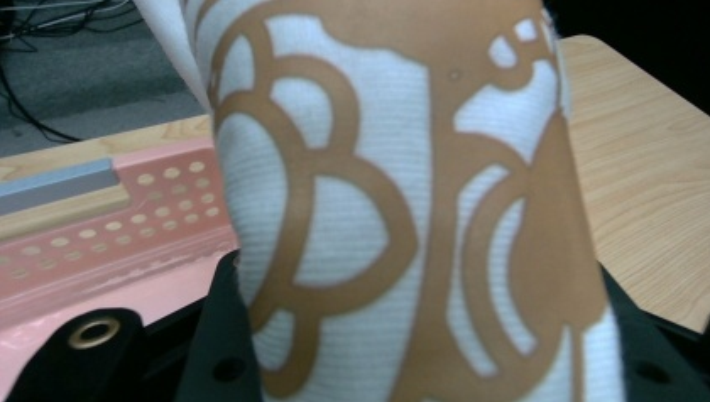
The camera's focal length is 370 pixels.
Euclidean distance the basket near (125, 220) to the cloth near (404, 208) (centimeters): 24.8
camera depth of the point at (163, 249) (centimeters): 26.8
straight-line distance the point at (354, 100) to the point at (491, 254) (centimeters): 2.6
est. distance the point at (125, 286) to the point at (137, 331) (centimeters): 22.3
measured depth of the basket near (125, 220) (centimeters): 23.9
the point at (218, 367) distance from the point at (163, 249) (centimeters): 24.3
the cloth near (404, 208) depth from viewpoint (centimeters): 4.6
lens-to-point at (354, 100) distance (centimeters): 4.7
